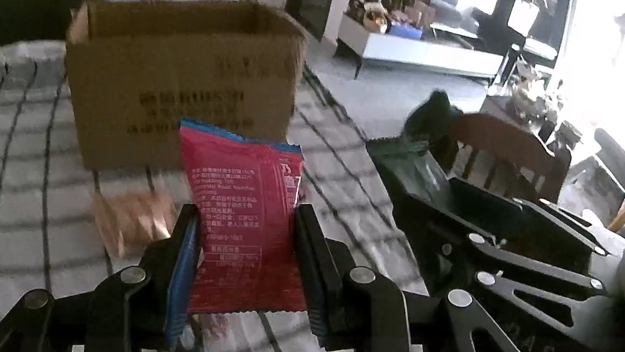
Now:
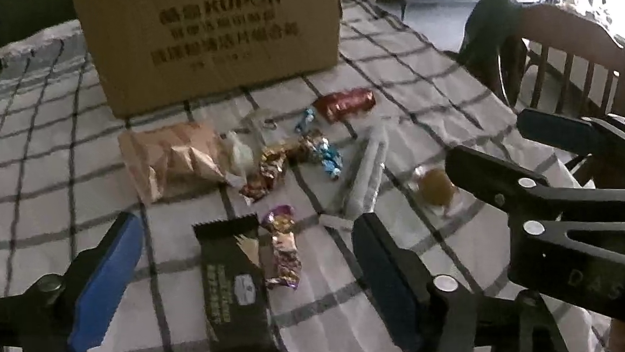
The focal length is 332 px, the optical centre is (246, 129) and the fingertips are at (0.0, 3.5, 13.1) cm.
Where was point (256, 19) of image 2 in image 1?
[220, 112]
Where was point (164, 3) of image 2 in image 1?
[145, 87]
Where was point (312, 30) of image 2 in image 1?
[264, 126]
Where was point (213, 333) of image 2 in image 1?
out of view
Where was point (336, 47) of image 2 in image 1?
[282, 141]
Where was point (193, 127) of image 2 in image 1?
[155, 200]
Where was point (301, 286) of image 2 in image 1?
[227, 337]
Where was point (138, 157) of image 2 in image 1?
[108, 218]
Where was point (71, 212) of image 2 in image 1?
[45, 251]
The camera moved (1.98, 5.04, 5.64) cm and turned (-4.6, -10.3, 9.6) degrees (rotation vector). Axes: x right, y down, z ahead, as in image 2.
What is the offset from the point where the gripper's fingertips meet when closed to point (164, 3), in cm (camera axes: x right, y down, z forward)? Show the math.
Same point in image 1: (145, 87)
Lens distortion: too large to triangulate
Estimated depth ≈ 24.4 cm
Right of the camera ≈ -6.6 cm
Down from the camera ≈ -10.0 cm
From the fingertips = (right, down, depth) - fingertips = (-6.6, -10.0, 24.4) - (0.0, 3.5, 13.1) = (-6.6, -13.5, 11.3) cm
If I closed now, would that point be between the fingertips? no
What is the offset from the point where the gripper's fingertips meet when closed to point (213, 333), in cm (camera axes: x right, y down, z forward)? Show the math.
Same point in image 1: out of view, so can't triangulate
Estimated depth ≈ 14.8 cm
Right of the camera ≈ -1.7 cm
Down from the camera ≈ 10.5 cm
From the fingertips = (right, down, depth) - fingertips = (-1.7, 10.5, 14.8) - (0.0, 3.5, 13.1) = (-1.7, 7.0, 1.7) cm
If I closed now, would that point be between the fingertips? no
